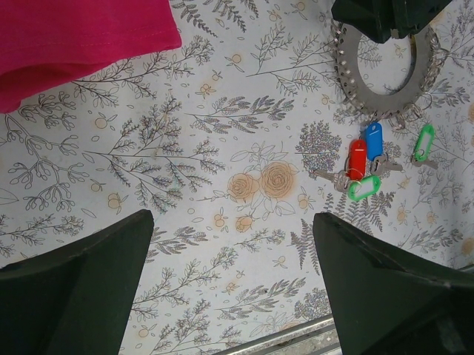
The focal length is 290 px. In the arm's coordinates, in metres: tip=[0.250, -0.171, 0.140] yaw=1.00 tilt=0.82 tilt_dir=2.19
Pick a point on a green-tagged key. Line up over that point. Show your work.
Green-tagged key: pixel (361, 188)
Where the gripper would land: (182, 183)
Gap right in the picture ≈ 0.209 m
Gap up in the picture ≈ -0.016 m
Picture right, in the arm's axes = (cos(yaw), sin(yaw)) = (cos(1.00), sin(1.00)) = (0.540, 0.841)
Picture up, in the arm's axes = (-sin(yaw), cos(yaw)) = (-0.841, 0.540)
Move = gap right · picture right + gap up · picture up = 0.209 · (0.540, 0.841) + (-0.016) · (-0.841, 0.540) = (0.126, 0.167) m
Target = tip + move = (0.250, -0.171) + (0.126, 0.167) = (0.376, -0.004) m
Length of the move = √(0.126² + 0.167²) = 0.209 m
Lined up already (within 0.02 m)? 0.209 ≥ 0.02, so no
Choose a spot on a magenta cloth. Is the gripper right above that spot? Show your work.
Magenta cloth: pixel (55, 41)
Where the gripper would land: (182, 183)
Gap right in the picture ≈ -0.091 m
Gap up in the picture ≈ 0.107 m
Picture right, in the arm's axes = (cos(yaw), sin(yaw)) = (cos(1.00), sin(1.00)) = (0.540, 0.841)
Picture up, in the arm's axes = (-sin(yaw), cos(yaw)) = (-0.841, 0.540)
Move = gap right · picture right + gap up · picture up = -0.091 · (0.540, 0.841) + 0.107 · (-0.841, 0.540) = (-0.139, -0.019) m
Target = tip + move = (0.250, -0.171) + (-0.139, -0.019) = (0.111, -0.190) m
Length of the move = √((-0.139)² + (-0.019)²) = 0.140 m
Lined up (within 0.02 m)? 0.140 ≥ 0.02, so no
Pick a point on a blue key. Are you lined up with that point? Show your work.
Blue key: pixel (372, 134)
Where the gripper would land: (182, 183)
Gap right in the picture ≈ 0.216 m
Gap up in the picture ≈ 0.047 m
Picture right, in the arm's axes = (cos(yaw), sin(yaw)) = (cos(1.00), sin(1.00)) = (0.540, 0.841)
Picture up, in the arm's axes = (-sin(yaw), cos(yaw)) = (-0.841, 0.540)
Move = gap right · picture right + gap up · picture up = 0.216 · (0.540, 0.841) + 0.047 · (-0.841, 0.540) = (0.077, 0.207) m
Target = tip + move = (0.250, -0.171) + (0.077, 0.207) = (0.327, 0.036) m
Length of the move = √(0.077² + 0.207²) = 0.221 m
Lined up (within 0.02 m)? 0.221 ≥ 0.02, so no
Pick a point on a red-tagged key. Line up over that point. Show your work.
Red-tagged key: pixel (358, 151)
Where the gripper would land: (182, 183)
Gap right in the picture ≈ 0.198 m
Gap up in the picture ≈ 0.028 m
Picture right, in the arm's axes = (cos(yaw), sin(yaw)) = (cos(1.00), sin(1.00)) = (0.540, 0.841)
Picture up, in the arm's axes = (-sin(yaw), cos(yaw)) = (-0.841, 0.540)
Move = gap right · picture right + gap up · picture up = 0.198 · (0.540, 0.841) + 0.028 · (-0.841, 0.540) = (0.083, 0.182) m
Target = tip + move = (0.250, -0.171) + (0.083, 0.182) = (0.333, 0.011) m
Length of the move = √(0.083² + 0.182²) = 0.200 m
Lined up already (within 0.02 m)? 0.200 ≥ 0.02, so no
